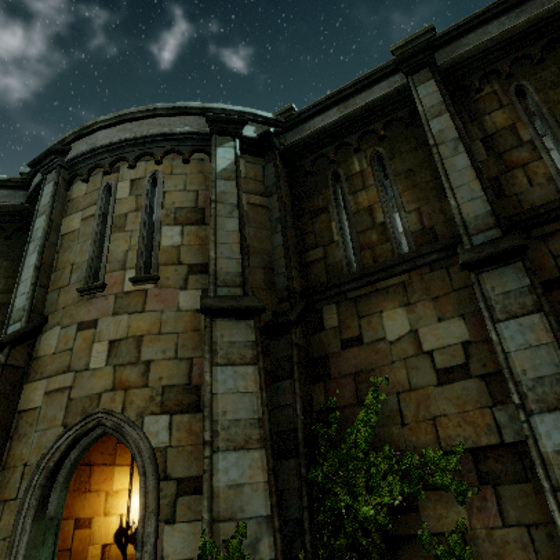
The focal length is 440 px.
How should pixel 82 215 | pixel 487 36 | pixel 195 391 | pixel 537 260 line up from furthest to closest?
pixel 82 215 > pixel 487 36 > pixel 195 391 > pixel 537 260

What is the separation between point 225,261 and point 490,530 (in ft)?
17.6

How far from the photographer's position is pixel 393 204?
39.9 ft

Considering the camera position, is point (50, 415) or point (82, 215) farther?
point (82, 215)

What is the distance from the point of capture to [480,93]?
7.78 meters

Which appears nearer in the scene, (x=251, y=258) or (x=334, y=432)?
(x=334, y=432)

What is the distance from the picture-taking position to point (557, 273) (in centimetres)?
608

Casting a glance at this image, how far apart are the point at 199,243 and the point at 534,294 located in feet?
18.4

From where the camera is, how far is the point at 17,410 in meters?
7.57

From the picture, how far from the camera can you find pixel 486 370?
6.14 m

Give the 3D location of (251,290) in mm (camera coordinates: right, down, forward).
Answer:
(-501, 138, 8101)

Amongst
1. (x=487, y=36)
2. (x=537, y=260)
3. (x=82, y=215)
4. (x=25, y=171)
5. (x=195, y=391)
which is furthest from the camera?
(x=25, y=171)

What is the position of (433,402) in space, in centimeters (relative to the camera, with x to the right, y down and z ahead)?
(217, 167, 637)

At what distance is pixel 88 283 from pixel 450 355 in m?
6.30

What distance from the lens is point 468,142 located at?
23.3 ft

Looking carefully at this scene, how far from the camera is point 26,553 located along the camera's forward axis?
20.6ft

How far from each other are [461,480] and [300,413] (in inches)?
91.8

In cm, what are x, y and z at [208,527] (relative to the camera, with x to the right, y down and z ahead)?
(-83, 287, 556)

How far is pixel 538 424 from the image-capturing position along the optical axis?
5.12 m

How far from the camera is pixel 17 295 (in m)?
8.63

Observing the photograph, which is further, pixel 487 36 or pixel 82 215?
pixel 82 215

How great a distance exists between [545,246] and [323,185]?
4.35 m

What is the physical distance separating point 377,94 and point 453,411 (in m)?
6.42
